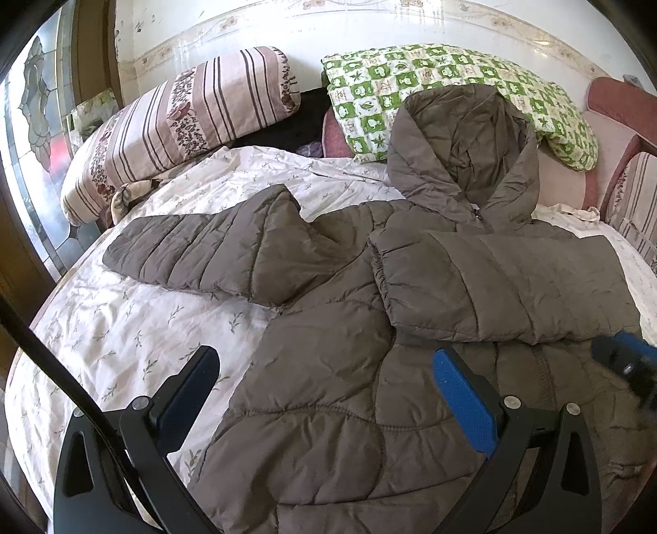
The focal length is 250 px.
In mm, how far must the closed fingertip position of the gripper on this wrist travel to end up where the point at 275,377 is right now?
60

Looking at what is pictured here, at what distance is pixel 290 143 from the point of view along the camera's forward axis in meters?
0.56

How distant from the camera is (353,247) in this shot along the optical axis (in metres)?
0.29

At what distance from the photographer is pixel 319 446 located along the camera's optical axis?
0.13 m

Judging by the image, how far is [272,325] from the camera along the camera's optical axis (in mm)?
211

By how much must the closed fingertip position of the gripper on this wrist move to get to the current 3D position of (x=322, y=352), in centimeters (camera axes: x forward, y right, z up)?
(4.6, -0.2, -2.1)

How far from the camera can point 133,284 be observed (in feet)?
0.93

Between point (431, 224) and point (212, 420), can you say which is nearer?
point (212, 420)

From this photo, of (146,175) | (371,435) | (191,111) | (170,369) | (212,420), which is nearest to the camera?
(371,435)

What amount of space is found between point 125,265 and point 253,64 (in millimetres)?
504

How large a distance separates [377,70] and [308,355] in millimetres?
525

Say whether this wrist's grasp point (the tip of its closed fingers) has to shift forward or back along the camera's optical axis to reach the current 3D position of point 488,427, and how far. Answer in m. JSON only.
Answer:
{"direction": "back", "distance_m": 0.076}

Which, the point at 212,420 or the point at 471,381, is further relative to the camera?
the point at 212,420

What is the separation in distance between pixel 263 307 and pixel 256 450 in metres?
0.15

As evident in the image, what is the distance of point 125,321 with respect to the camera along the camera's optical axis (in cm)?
23.3

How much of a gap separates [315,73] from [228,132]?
0.37 m

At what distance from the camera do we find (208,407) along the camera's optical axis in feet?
0.56

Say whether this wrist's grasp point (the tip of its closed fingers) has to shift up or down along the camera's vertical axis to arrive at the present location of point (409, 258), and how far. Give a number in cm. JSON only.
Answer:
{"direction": "up", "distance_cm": 4.8}

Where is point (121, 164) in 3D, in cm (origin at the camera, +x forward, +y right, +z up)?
(42.7, -50.8, 27.3)

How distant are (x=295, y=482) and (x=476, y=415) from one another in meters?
0.11

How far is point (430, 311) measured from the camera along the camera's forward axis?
0.584 ft

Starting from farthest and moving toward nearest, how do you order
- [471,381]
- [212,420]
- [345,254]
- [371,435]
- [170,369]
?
[345,254] → [170,369] → [212,420] → [371,435] → [471,381]

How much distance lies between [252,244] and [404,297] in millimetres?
150

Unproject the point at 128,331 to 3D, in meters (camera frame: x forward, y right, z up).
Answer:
(0.222, -0.231, -0.067)

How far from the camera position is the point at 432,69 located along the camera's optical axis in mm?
346

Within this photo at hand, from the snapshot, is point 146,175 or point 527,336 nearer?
point 527,336

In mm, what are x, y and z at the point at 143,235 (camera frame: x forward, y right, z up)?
(343, -309, 66)
